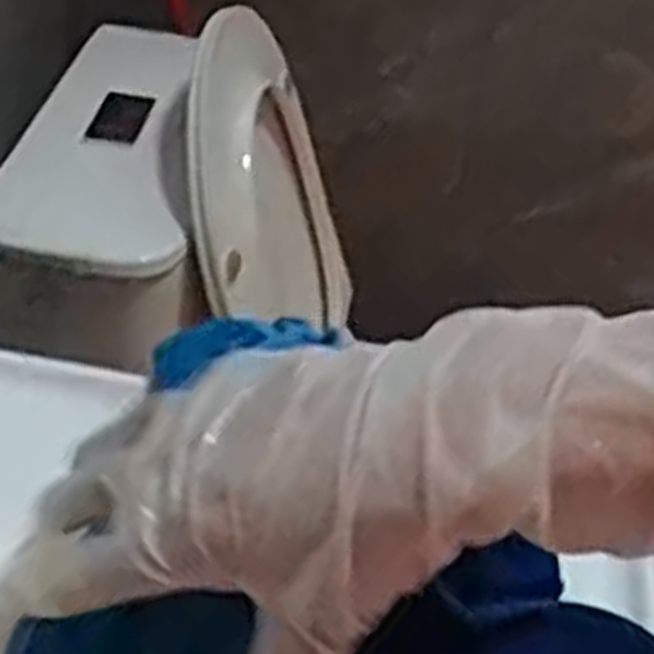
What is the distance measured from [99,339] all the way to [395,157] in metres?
0.906

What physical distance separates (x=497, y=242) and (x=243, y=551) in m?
1.474

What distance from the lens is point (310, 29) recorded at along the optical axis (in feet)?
5.251

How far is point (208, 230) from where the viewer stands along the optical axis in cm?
94.9

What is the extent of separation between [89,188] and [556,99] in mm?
744

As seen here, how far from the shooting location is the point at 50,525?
0.428 metres

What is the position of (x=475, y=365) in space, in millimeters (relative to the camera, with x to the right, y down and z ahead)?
(38, 9, 322)

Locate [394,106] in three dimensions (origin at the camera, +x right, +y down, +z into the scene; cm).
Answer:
(9.1, -29.9, 167.4)

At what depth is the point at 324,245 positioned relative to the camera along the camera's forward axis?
4.248 ft

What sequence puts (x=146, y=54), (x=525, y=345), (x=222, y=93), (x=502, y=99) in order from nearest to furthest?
1. (x=525, y=345)
2. (x=222, y=93)
3. (x=146, y=54)
4. (x=502, y=99)

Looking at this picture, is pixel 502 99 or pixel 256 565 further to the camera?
pixel 502 99

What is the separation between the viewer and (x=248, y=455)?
345mm

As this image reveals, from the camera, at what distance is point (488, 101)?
5.256 feet

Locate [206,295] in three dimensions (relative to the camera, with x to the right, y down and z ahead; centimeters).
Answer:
(-9.1, -2.4, 93.8)

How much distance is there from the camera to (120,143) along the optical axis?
1009 mm

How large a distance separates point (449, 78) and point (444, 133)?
0.095m

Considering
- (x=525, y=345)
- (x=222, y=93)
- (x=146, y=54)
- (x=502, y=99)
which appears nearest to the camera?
(x=525, y=345)

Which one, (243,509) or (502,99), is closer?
(243,509)

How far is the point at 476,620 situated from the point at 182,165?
1.897 feet

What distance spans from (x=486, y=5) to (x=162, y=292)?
0.721 meters

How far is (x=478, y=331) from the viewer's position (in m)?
0.329

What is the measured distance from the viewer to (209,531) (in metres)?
0.346

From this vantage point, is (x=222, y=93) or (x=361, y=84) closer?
(x=222, y=93)
